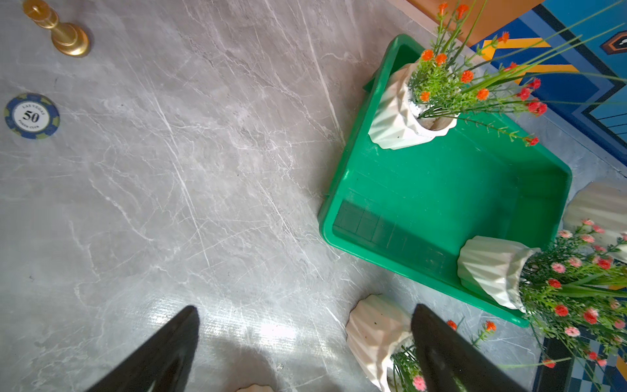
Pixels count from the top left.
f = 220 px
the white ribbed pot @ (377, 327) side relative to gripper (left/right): right
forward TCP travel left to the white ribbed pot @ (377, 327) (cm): 10.6
